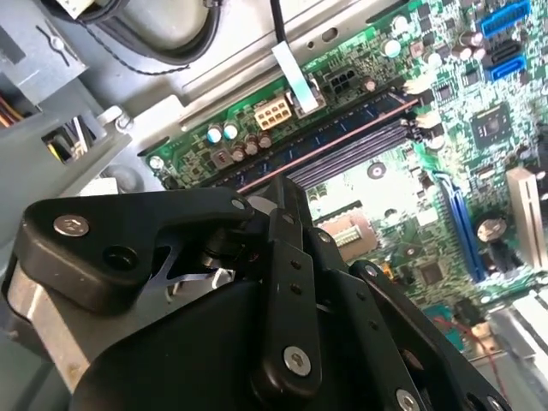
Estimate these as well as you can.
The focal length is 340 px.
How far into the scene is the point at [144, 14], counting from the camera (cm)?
18.3
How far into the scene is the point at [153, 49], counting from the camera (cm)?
18.3
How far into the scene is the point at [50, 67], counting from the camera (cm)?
14.0
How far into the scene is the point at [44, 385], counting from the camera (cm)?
20.4
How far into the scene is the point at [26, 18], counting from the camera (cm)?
13.1
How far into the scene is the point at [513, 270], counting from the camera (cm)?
26.1
